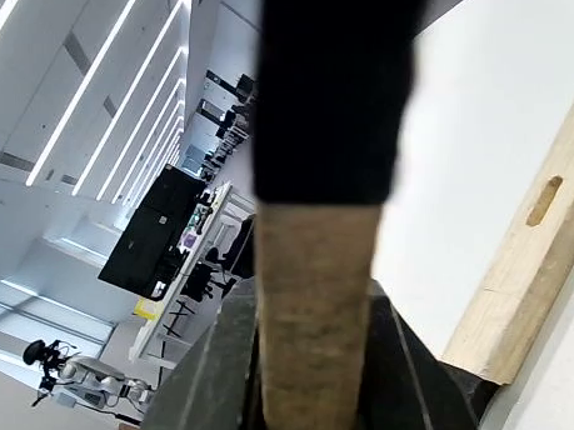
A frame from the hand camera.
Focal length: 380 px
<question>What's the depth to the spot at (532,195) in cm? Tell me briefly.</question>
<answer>22.1 cm.</answer>
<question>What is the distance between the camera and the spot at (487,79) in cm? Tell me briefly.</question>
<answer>That's 37.0 cm.</answer>
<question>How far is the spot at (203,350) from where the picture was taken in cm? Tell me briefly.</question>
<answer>The camera is 6.3 cm from the spot at (203,350).</answer>
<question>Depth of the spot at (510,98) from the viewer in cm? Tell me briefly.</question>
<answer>Close to 32.3 cm.</answer>
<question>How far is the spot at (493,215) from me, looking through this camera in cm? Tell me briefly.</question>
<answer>About 26.9 cm from the camera.</answer>
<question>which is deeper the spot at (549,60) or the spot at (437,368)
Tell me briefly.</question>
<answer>the spot at (549,60)</answer>
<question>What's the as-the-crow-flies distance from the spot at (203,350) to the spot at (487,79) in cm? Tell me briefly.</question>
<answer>roughly 40.1 cm</answer>
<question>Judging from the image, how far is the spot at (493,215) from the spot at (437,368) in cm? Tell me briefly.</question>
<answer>Roughly 24.5 cm in a straight line.</answer>
